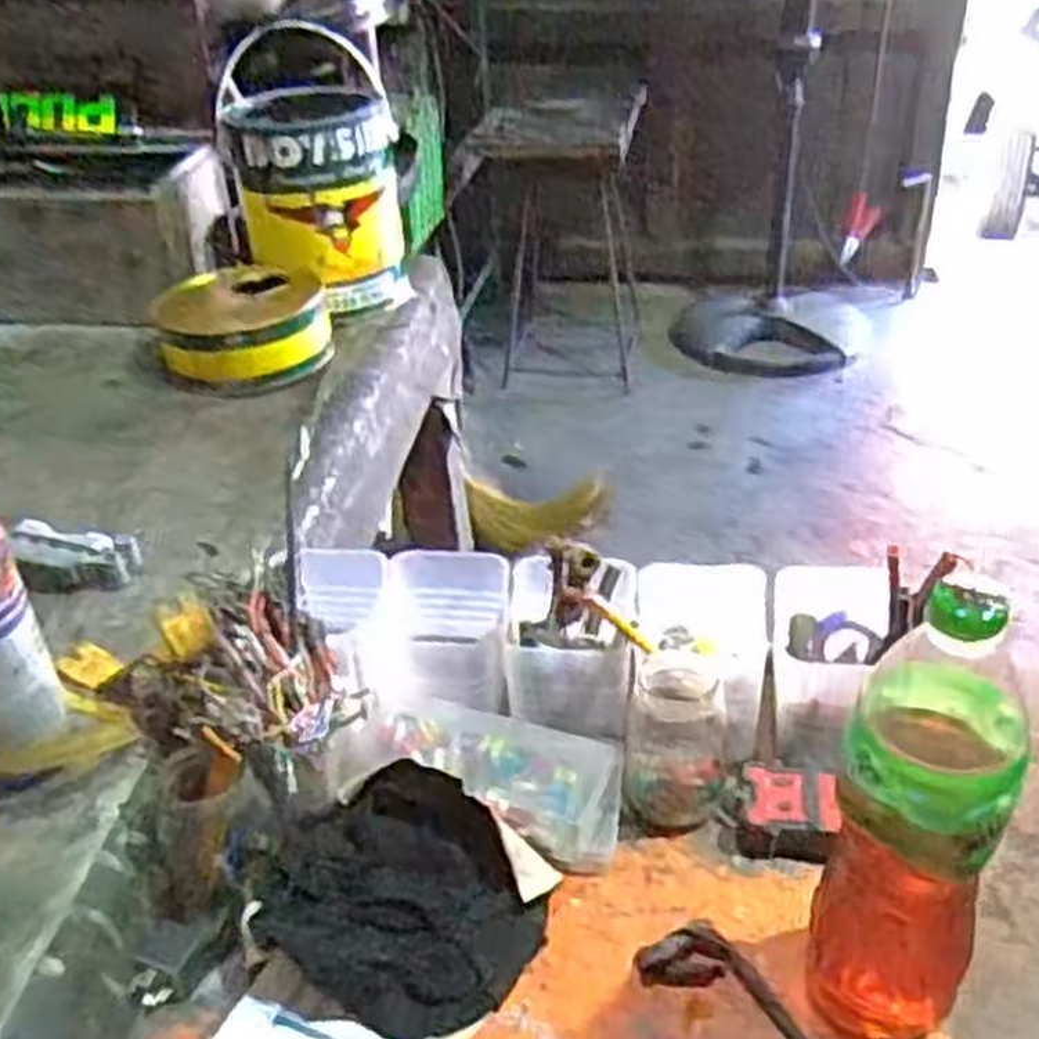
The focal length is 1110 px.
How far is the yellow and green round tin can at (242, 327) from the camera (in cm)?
109.8
